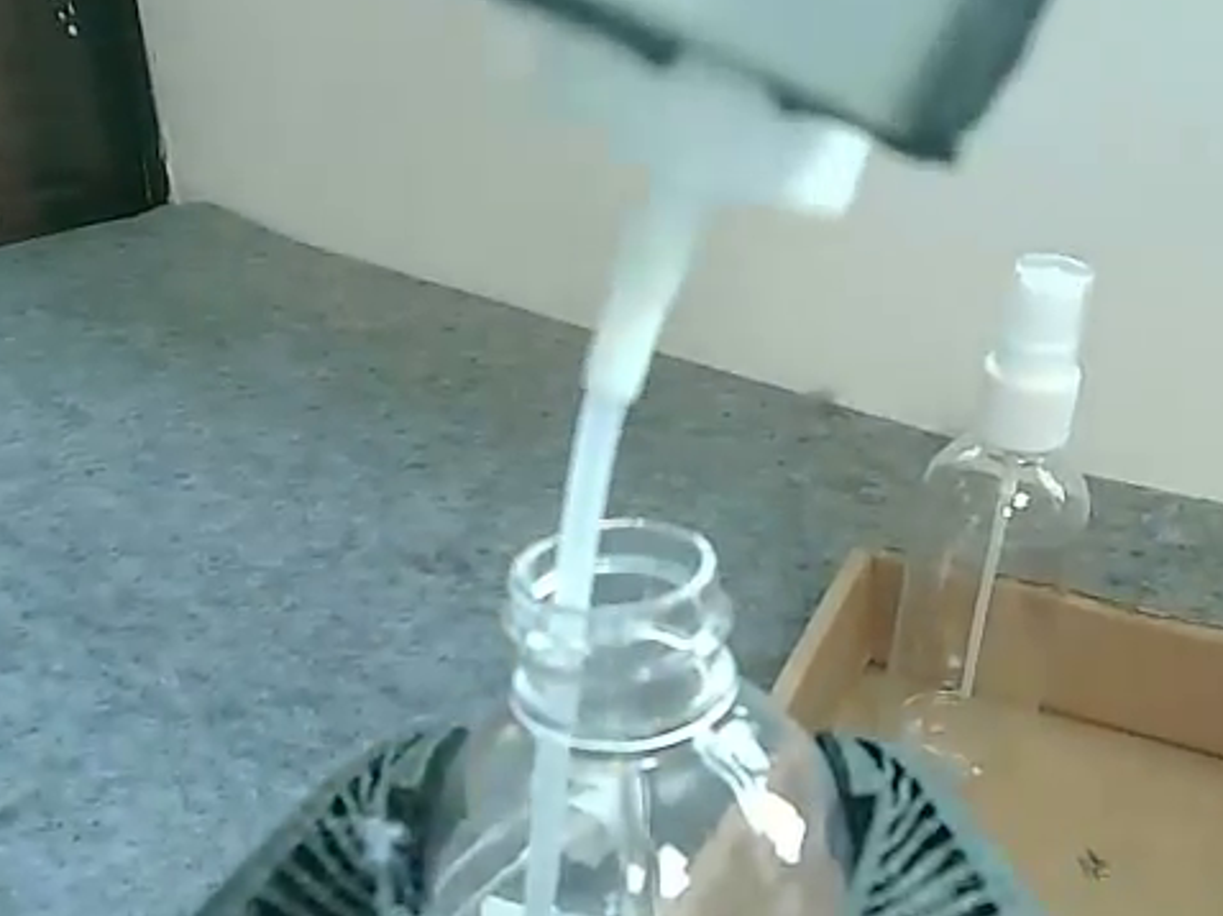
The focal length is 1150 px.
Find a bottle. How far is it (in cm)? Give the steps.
Pixel: (697, 904)
Endpoints: (453, 818), (838, 857)
Size in the image = √((838 - 453)² + (857 - 818)²) = 387 px
True size ≈ 3.5 cm
Distance = focal length · true size / size in the image = 1150 · 3.5 / 387 = 10.4 cm
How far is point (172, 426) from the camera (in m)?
0.475
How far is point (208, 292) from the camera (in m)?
0.600
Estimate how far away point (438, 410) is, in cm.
49.6
